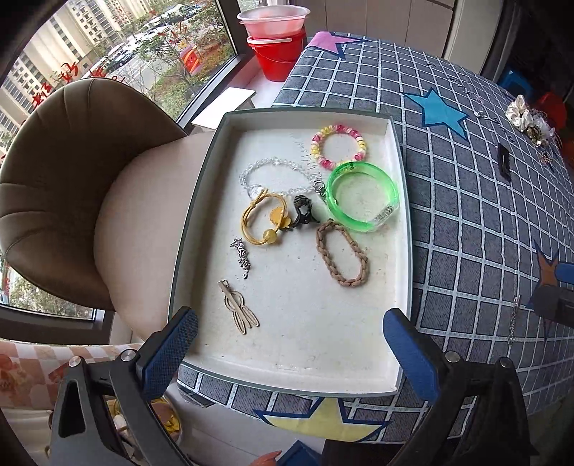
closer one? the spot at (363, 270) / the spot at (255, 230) Of the two, the spot at (363, 270) and the spot at (255, 230), the one nearest the camera is the spot at (363, 270).
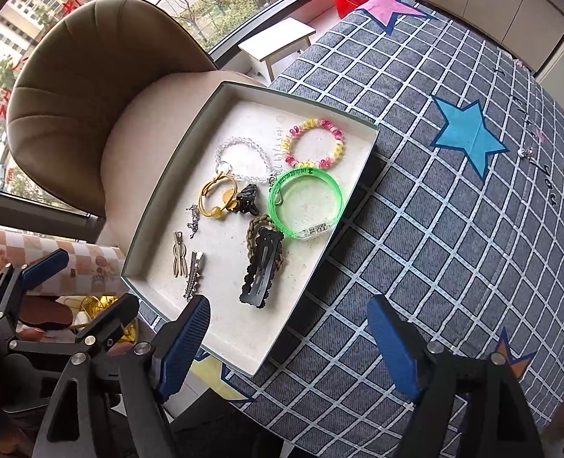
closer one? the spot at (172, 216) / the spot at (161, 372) Of the two, the spot at (172, 216) and the spot at (161, 372), the one nearest the camera is the spot at (161, 372).
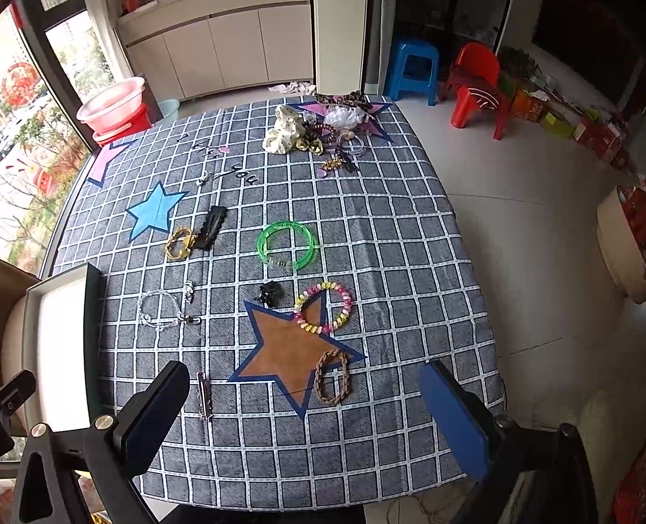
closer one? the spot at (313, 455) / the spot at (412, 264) Of the two, the spot at (313, 455) and the spot at (412, 264), the one nearest the camera is the spot at (313, 455).
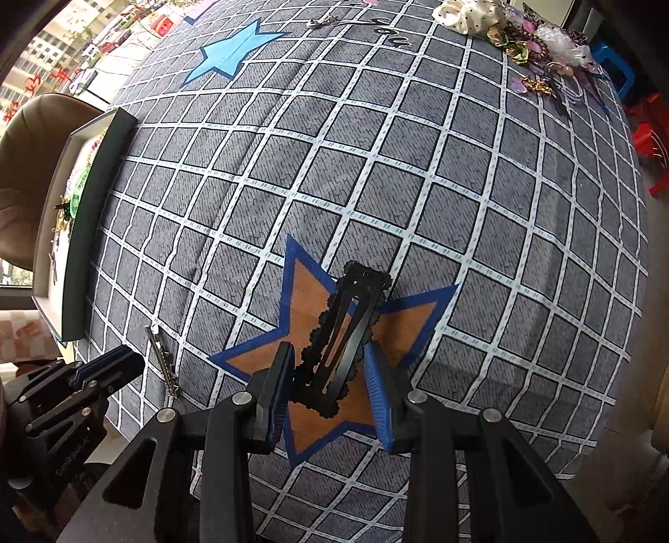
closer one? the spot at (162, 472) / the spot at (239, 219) Of the two, the spot at (162, 472) and the spot at (239, 219), the one nearest the camera is the spot at (162, 472).
